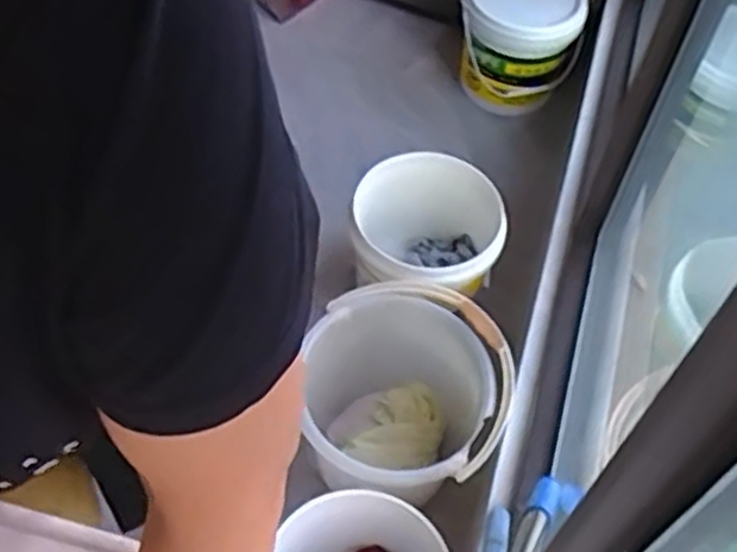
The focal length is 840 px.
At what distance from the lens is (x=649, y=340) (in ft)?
4.701

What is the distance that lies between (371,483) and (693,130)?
42.35 inches

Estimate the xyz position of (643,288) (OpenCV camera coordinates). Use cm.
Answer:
(48.6, 2.2, 146.4)

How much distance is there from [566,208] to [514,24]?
1.678ft

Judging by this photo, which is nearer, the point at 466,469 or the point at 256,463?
the point at 256,463

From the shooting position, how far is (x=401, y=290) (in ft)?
4.268

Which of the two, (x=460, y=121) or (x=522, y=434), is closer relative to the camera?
(x=522, y=434)

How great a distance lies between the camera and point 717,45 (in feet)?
5.618

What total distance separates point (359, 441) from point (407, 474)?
25.7 centimetres

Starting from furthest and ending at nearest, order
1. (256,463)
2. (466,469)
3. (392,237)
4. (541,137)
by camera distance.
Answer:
(541,137), (392,237), (466,469), (256,463)

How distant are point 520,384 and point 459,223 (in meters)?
0.407

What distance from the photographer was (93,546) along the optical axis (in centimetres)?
56.2

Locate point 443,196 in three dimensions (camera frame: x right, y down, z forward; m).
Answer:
(0.139, -0.145, 1.537)

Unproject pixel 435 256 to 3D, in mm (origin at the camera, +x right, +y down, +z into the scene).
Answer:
(127, -37, 1577)

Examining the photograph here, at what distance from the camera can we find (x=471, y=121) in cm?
194.7

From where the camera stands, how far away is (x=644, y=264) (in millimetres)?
1475

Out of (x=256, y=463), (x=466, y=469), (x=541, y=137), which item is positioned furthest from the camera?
(x=541, y=137)

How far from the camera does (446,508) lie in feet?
3.695

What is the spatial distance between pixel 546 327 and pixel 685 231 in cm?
69.6

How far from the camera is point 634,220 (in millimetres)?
1309

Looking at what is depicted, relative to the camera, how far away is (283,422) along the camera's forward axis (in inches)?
13.85

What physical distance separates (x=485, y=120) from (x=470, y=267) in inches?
24.56

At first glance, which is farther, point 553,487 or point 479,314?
point 479,314
